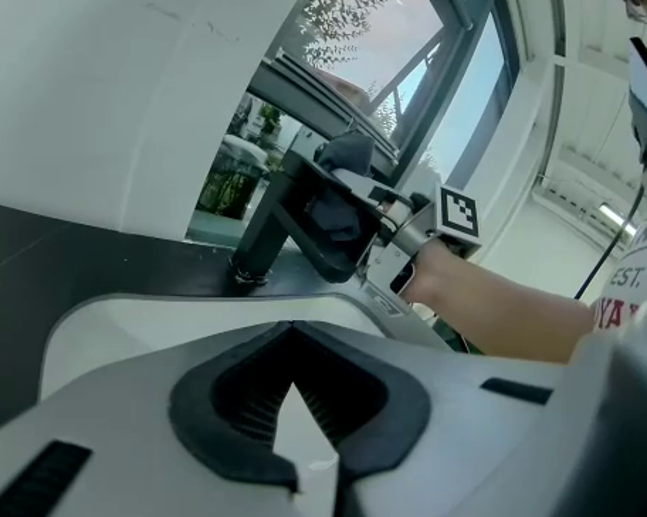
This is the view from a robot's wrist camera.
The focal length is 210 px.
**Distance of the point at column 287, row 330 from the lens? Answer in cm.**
10.4 cm

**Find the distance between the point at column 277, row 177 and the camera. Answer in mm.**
241 mm

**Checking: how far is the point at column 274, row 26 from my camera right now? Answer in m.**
0.162 m

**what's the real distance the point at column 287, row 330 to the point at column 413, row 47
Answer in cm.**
106.5 cm

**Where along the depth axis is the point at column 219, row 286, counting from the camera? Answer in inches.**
9.8 in

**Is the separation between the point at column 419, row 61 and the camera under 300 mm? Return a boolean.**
false

